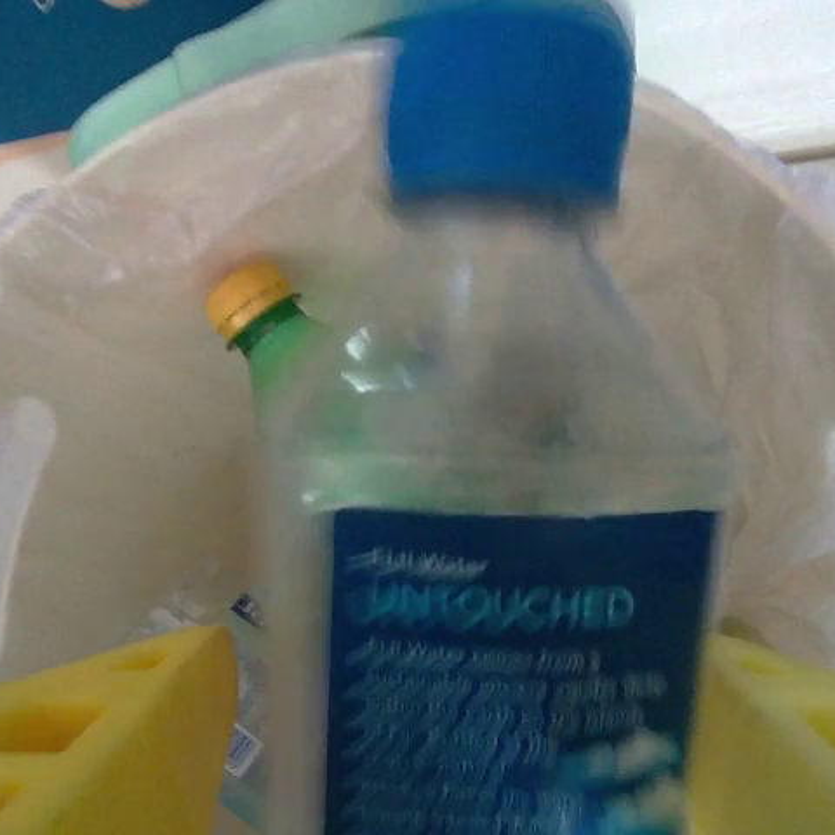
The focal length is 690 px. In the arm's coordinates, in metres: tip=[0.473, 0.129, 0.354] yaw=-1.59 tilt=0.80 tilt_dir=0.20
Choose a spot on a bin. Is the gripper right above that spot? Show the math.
Bin: at (11, 383)
Spot straight below the gripper: (451, 661)
Gap right in the picture ≈ -0.150 m
Gap up in the picture ≈ 0.074 m
Picture right, in the arm's axes = (cos(yaw), sin(yaw)) = (cos(-1.59), sin(-1.59)) = (-0.019, -1.000)
Picture up, in the arm's axes = (-sin(yaw), cos(yaw)) = (1.000, -0.019)
Move = gap right * picture right + gap up * picture up = -0.150 * (-0.019, -1.000) + 0.074 * (1.000, -0.019) = (0.077, 0.149) m
New position = tip + move = (0.473, 0.129) + (0.077, 0.149) = (0.550, 0.278) m
Length of the move = sqrt(0.077^2 + 0.149^2) = 0.168 m
Lined up (within 0.02 m)? 0.168 >= 0.02, so no
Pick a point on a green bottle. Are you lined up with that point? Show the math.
Green bottle: at (263, 313)
Spot straight below the gripper: (451, 661)
Gap right in the picture ≈ -0.089 m
Gap up in the picture ≈ 0.109 m
Picture right, in the arm's axes = (cos(yaw), sin(yaw)) = (cos(-1.59), sin(-1.59)) = (-0.019, -1.000)
Picture up, in the arm's axes = (-sin(yaw), cos(yaw)) = (1.000, -0.019)
Move = gap right * picture right + gap up * picture up = -0.089 * (-0.019, -1.000) + 0.109 * (1.000, -0.019) = (0.111, 0.087) m
New position = tip + move = (0.473, 0.129) + (0.111, 0.087) = (0.584, 0.216) m
Length of the move = sqrt(0.111^2 + 0.087^2) = 0.141 m
Lined up (within 0.02 m)? 0.141 >= 0.02, so no
